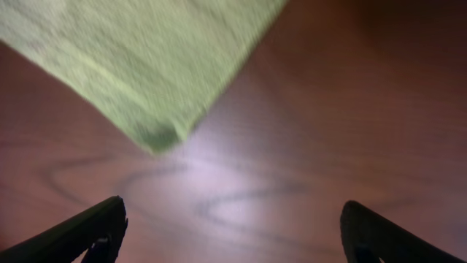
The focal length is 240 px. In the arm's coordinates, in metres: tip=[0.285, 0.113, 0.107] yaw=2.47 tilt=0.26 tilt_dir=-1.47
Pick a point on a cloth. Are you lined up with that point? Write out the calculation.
Cloth: at (148, 55)
Spot straight below the gripper: (257, 137)
Gap right in the picture ~ -0.099 m
Gap up in the picture ~ 0.071 m
Picture right, in the arm's axes = (cos(yaw), sin(yaw)) = (cos(2.47), sin(2.47)) = (-0.783, 0.622)
Picture up, in the arm's axes = (-sin(yaw), cos(yaw)) = (-0.622, -0.783)
Move = gap right * picture right + gap up * picture up = -0.099 * (-0.783, 0.622) + 0.071 * (-0.622, -0.783) = (0.033, -0.117) m
Target = tip + move = (0.285, 0.113) + (0.033, -0.117) = (0.318, -0.004) m
Length of the move = sqrt(0.033**2 + (-0.117)**2) = 0.122 m
Lined up (within 0.02 m)? 0.122 >= 0.02, so no
